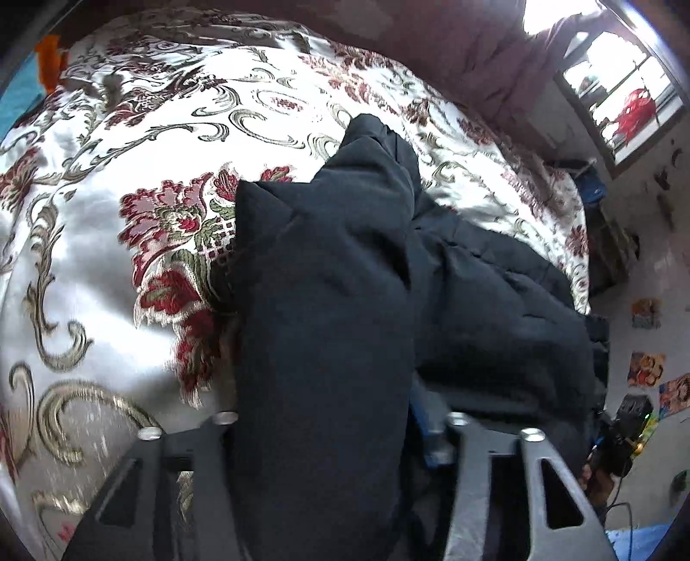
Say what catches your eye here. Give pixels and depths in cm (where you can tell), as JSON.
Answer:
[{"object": "window", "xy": [620, 99]}, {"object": "dark red headboard", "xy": [452, 38]}, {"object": "white floral bedspread", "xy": [128, 194], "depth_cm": 11.3}, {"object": "large dark navy garment", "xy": [345, 281], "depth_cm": 9.1}]

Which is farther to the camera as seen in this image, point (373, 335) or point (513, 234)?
point (513, 234)

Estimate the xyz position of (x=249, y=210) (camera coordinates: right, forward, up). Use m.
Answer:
(-0.039, 0.106, 0.038)

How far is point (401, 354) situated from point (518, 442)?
53 millimetres

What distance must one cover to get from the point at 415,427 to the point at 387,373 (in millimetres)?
21

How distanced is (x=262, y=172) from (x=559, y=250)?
1.026 m

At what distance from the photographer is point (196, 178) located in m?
0.140

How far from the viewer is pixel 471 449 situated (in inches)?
2.44

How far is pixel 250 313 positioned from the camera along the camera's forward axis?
8.7cm

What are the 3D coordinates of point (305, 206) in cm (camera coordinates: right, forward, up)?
(-1.4, 10.3, 3.7)

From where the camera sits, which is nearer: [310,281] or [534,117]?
[310,281]

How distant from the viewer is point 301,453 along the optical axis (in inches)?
2.54

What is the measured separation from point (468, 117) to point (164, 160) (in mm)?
987

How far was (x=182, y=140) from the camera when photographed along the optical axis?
148 millimetres

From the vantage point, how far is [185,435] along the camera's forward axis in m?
0.070

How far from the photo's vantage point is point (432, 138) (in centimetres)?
44.6

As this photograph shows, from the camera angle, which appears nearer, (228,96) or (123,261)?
(123,261)

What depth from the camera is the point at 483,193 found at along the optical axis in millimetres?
394
